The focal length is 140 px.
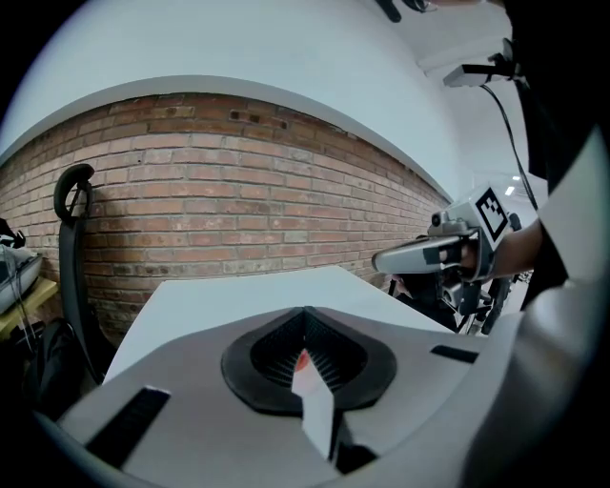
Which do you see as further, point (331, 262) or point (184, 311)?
point (331, 262)

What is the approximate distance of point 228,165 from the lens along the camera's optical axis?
434mm

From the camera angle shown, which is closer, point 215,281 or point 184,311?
point 184,311

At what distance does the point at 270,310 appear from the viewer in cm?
38.0

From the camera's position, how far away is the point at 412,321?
0.329 m

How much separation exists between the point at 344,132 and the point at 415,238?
117.1cm

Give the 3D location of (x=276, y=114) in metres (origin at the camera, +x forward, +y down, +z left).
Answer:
(0.454, -0.504, 0.109)

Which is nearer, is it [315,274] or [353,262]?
[315,274]

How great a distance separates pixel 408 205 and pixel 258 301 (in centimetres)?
125.7

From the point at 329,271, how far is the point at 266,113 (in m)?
0.725

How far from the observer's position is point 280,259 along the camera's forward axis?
604 mm

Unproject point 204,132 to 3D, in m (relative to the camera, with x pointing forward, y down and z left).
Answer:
(0.363, -0.381, 0.345)

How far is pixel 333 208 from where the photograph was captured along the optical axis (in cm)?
67.0

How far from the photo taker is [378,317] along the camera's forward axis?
357 mm

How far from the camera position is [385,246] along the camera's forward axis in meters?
0.951

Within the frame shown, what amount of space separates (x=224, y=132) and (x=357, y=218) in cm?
73.0

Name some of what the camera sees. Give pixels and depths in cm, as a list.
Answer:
- brick wall [239,192]: 47.5 cm

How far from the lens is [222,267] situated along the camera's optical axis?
499 mm
